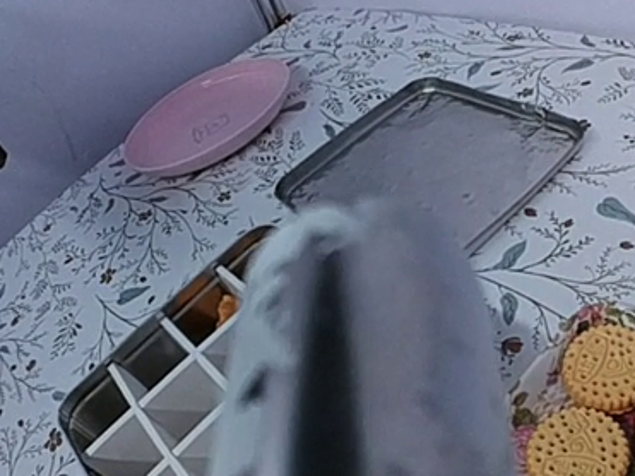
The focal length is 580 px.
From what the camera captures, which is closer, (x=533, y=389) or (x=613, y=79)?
(x=533, y=389)

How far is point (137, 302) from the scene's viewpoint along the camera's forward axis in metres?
0.45

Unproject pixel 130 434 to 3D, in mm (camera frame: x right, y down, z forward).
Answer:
(-104, 105, 297)

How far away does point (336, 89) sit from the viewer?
58.2 centimetres

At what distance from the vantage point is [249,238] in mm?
364

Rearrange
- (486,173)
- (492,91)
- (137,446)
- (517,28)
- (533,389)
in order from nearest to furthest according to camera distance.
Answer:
(533,389)
(137,446)
(486,173)
(492,91)
(517,28)

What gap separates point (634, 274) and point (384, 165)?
0.22 metres

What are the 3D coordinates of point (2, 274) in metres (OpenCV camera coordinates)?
(-0.355, 0.036, 0.591)

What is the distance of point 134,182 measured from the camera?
0.61 meters

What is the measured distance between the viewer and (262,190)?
1.632ft

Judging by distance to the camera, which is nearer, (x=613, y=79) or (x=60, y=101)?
(x=613, y=79)

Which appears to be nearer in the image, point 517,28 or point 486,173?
point 486,173

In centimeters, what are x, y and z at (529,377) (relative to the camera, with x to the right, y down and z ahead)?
(10.3, 6.7, 26.4)

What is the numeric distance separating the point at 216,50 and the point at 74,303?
47.3cm

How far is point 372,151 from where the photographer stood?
47.2 cm

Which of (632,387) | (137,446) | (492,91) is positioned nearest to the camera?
(632,387)

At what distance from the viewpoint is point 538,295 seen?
31.4cm

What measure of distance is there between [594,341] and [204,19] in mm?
711

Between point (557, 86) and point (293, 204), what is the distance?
243 mm

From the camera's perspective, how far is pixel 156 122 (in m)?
0.66

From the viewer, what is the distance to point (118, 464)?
0.974ft

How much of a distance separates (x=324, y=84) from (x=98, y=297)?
0.31 metres

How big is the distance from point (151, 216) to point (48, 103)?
0.29 meters
